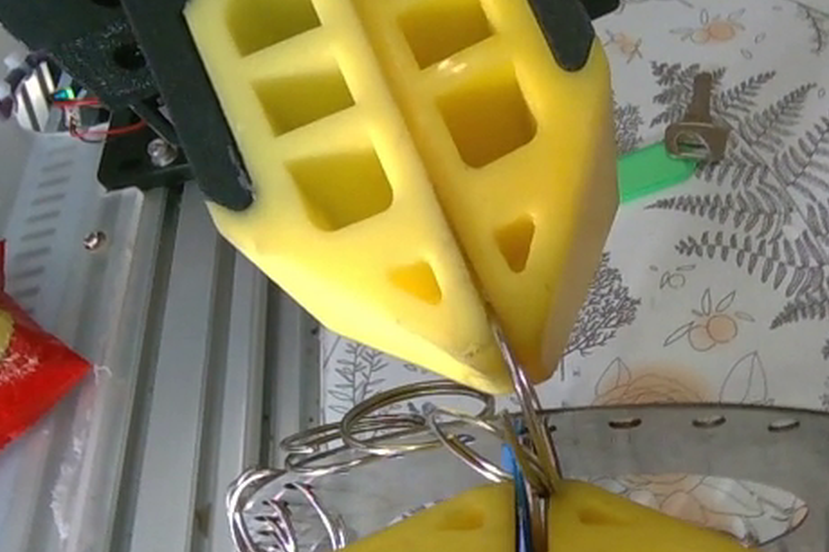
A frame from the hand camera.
Input: Which direction, left or right, do you sweep the small metal key at (698, 139) to get it farther from the gripper, as the camera sees it?
Output: right
Input: Would a right-to-left scan of this photo reach the small metal key at (698, 139) before the red snack packet at (4, 370)?
Output: yes
Input: Which direction, left or right, do you sweep the red snack packet at (4, 370) to get it closer to the gripper, as the camera sees it?
Output: right
